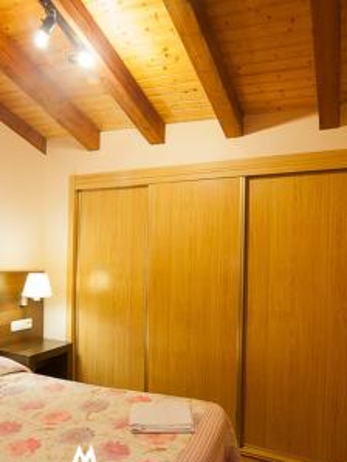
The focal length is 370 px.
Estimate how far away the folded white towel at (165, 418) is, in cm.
183.4
